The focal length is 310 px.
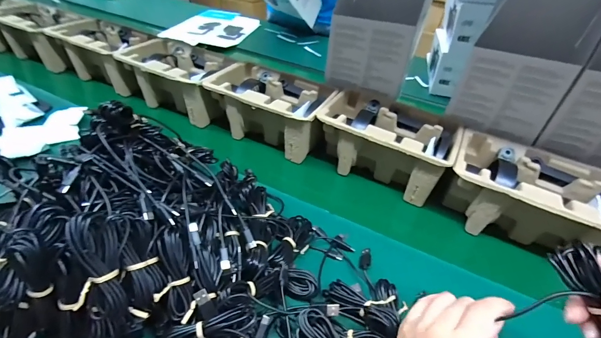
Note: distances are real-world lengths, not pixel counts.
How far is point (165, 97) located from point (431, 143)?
21.70 inches

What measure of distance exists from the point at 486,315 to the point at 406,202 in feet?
0.99

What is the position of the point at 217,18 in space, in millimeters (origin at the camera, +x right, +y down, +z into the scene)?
(-321, -581, 1192)

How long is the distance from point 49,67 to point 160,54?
343mm

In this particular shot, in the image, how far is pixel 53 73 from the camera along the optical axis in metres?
0.80

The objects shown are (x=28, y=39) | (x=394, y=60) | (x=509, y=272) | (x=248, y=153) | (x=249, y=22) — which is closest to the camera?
(x=509, y=272)

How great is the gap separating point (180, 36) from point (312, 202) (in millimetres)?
787

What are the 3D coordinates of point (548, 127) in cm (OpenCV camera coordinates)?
(40.5, -6.7, 50.3)

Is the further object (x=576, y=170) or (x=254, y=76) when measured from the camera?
(x=254, y=76)

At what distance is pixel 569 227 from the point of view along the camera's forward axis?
0.43 m

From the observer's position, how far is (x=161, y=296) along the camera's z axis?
0.29 meters

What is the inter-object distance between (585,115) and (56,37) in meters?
1.03

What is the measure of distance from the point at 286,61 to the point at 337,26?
1.591 feet

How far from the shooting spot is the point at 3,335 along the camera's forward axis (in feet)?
0.90

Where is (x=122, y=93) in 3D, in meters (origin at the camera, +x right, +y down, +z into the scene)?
(-0.413, -0.175, 0.715)

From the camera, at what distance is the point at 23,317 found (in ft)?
0.88

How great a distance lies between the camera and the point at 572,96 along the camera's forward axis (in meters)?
0.47

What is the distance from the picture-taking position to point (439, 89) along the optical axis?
823 mm

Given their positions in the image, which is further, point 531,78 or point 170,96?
point 170,96

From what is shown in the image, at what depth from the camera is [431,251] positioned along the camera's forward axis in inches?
20.54

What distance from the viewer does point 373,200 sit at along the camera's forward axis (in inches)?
22.03

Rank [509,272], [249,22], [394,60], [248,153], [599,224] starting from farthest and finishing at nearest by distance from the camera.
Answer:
[249,22] > [248,153] > [394,60] > [509,272] > [599,224]

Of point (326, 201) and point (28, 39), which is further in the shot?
point (28, 39)
